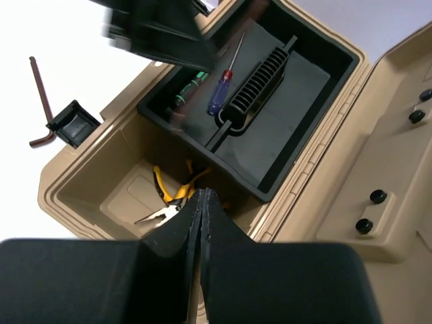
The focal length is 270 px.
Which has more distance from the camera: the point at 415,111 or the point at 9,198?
I'd go with the point at 9,198.
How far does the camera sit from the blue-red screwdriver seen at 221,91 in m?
Estimated at 0.389 m.
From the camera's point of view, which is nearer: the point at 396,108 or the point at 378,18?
The point at 396,108 is the nearer one.
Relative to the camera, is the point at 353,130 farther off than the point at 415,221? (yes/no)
yes
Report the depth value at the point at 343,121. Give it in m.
It's roughly 0.356 m from the lens.
